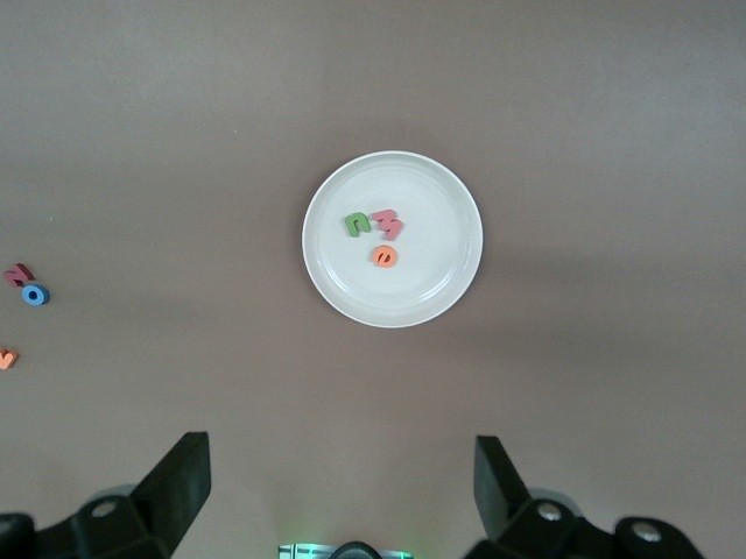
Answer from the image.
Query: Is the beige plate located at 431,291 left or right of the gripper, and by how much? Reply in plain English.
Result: Measured sideways from the fingers, the position of the beige plate located at 431,291 is 79 millimeters to the right.
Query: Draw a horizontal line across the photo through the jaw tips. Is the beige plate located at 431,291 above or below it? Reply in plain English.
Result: The beige plate located at 431,291 appears above the jaw tips in the photo.
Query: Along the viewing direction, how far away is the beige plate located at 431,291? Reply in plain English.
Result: The depth of the beige plate located at 431,291 is 524 millimeters.
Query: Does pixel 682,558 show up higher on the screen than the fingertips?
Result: No.
